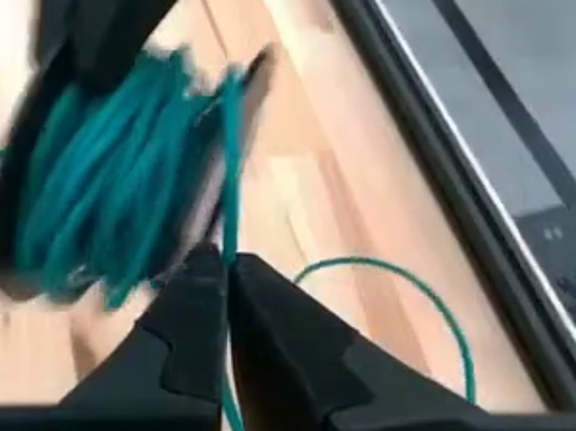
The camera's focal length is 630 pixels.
<question>In the actual world, point column 185, row 210 is how far from point column 12, row 424?</question>
<answer>Roughly 8.4 cm</answer>
<question>In the actual world, point column 203, row 35 is how far from point column 546, row 235?</question>
<answer>Roughly 41.0 cm</answer>
<question>In the actual world, point column 234, row 49 is how far from point column 307, row 366?</question>
<answer>Roughly 37.8 cm</answer>
<question>Find which of point column 322, row 366 and point column 12, row 424 lies farther from the camera.</question>
<answer>Point column 322, row 366</answer>
<question>Camera distance of point column 203, row 35?</question>
<answer>Roughly 42.1 cm</answer>
<question>how far behind point column 185, row 210, depth-wise, is point column 546, row 235?</question>
<answer>Roughly 54.4 cm</answer>
<question>Figure out whether point column 307, row 366 or point column 234, row 49 is nearer the camera.</question>
<answer>Point column 307, row 366</answer>
